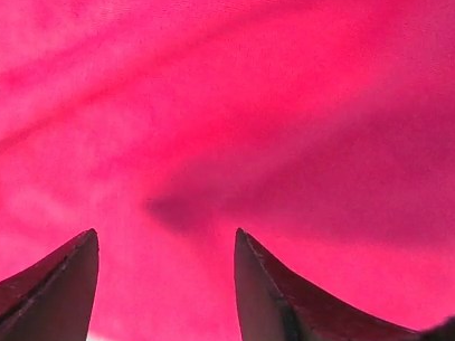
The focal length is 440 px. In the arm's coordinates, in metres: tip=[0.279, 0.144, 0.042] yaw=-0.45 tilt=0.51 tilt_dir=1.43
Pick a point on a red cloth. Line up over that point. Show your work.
Red cloth: at (164, 85)
Going straight down, the gripper lands at: (181, 203)
Offset right in the picture ~ -0.005 m
Offset up in the picture ~ 0.047 m
Picture right, in the arm's axes = (cos(yaw), sin(yaw)) = (cos(-0.45), sin(-0.45)) = (0.900, -0.435)
Picture up, in the arm's axes = (-sin(yaw), cos(yaw)) = (0.435, 0.900)
Move = offset right * picture right + offset up * picture up = -0.005 * (0.900, -0.435) + 0.047 * (0.435, 0.900) = (0.016, 0.044) m
New position = tip + move = (0.279, 0.144) + (0.016, 0.044) = (0.295, 0.188) m
Length of the move = sqrt(0.016**2 + 0.044**2) = 0.047 m
Lined up before the move (within 0.02 m)? 0.047 >= 0.02, so no
